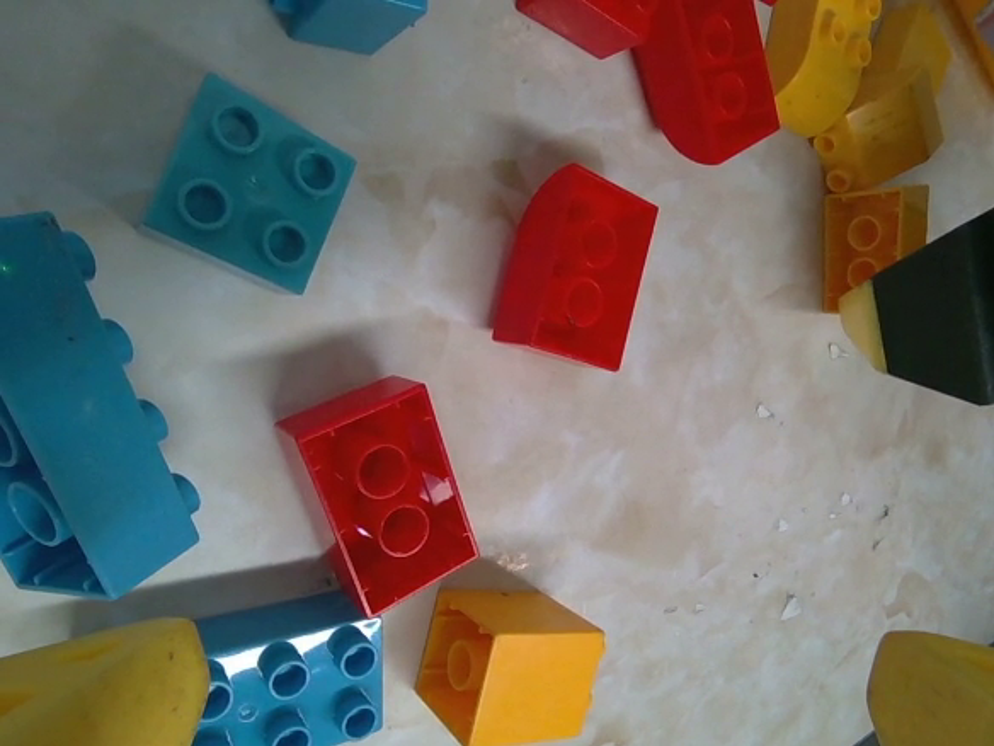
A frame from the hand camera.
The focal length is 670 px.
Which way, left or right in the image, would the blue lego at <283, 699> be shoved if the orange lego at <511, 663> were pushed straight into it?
left
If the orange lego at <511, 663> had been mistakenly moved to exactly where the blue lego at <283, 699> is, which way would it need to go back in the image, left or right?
right
